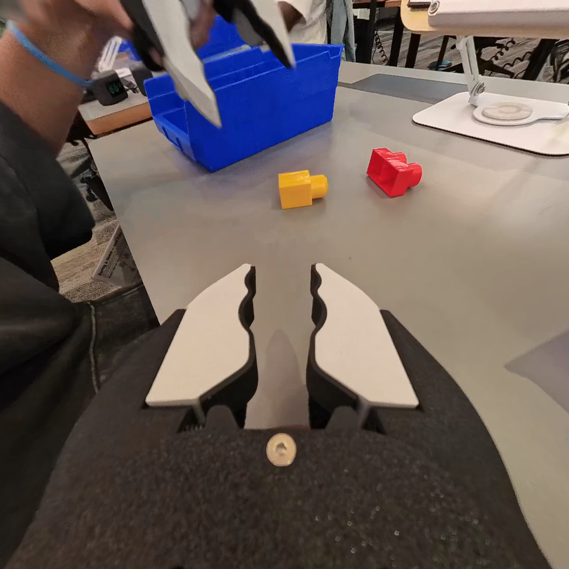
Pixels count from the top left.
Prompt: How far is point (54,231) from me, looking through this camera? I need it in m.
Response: About 0.324 meters

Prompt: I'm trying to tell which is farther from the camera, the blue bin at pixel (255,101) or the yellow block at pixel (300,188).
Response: The blue bin

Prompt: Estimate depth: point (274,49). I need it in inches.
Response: About 8.8 inches

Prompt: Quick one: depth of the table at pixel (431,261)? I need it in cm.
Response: About 22.4 centimeters

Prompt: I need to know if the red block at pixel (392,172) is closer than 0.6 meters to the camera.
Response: Yes

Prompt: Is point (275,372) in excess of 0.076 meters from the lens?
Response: Yes

